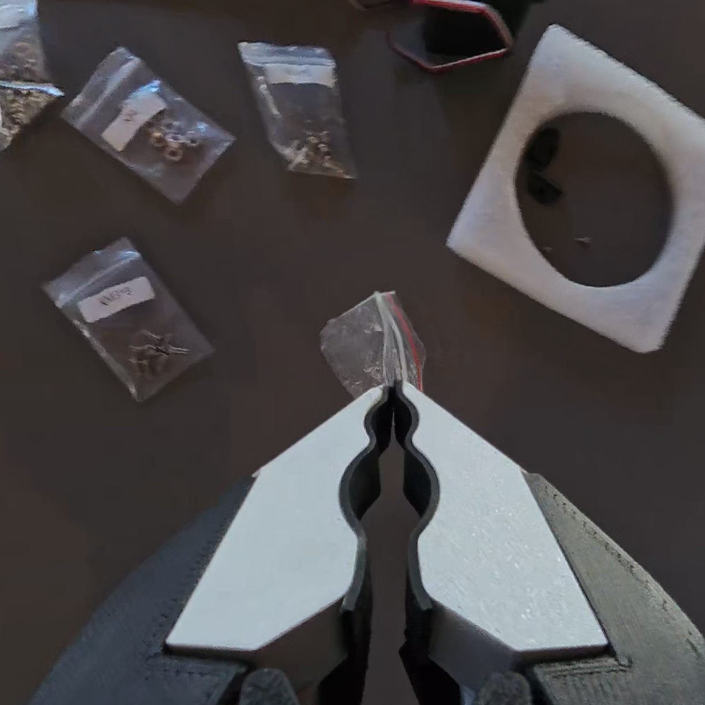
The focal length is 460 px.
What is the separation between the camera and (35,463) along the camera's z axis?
0.680 feet

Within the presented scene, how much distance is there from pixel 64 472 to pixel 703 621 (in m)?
0.32

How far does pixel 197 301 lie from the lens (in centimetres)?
22.4

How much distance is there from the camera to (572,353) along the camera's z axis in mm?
231

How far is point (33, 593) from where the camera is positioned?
0.20 m

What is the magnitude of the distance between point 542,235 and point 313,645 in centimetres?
22.9

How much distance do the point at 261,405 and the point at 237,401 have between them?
0.01 metres

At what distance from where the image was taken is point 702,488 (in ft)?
0.73

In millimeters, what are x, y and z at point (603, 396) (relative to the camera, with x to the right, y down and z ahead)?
(130, 24, 228)

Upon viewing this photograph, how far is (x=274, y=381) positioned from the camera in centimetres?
22.0

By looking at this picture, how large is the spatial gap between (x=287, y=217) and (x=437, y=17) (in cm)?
11.0

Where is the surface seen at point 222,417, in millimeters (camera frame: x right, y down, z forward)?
(-58, 32, 215)

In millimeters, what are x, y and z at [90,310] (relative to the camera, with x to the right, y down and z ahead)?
(-111, -15, 218)

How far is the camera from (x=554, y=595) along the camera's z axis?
63 mm

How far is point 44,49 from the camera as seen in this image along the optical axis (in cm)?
23.9

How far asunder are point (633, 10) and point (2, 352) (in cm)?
34.9

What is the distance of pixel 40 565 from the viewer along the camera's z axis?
0.655 ft
